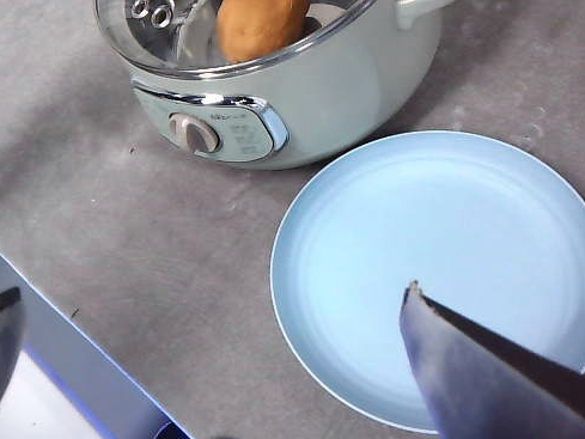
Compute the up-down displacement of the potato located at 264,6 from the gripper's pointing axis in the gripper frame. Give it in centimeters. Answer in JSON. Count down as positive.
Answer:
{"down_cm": -6.0}
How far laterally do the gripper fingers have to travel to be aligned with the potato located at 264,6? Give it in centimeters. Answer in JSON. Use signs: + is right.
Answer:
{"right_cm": 3.7}
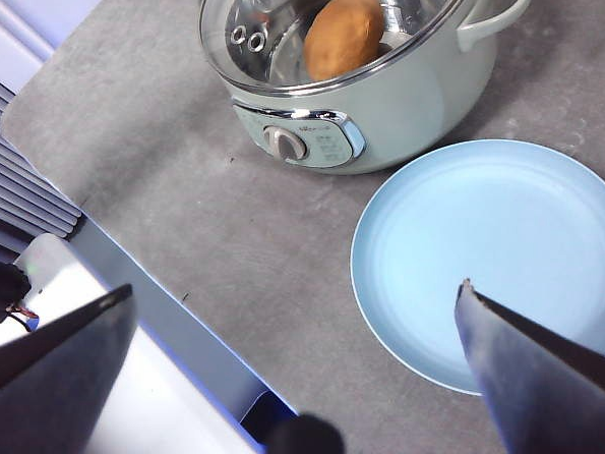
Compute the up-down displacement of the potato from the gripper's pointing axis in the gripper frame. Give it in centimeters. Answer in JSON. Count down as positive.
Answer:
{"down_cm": -7.1}
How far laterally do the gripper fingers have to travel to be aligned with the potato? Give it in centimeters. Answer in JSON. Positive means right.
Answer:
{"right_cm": 4.0}
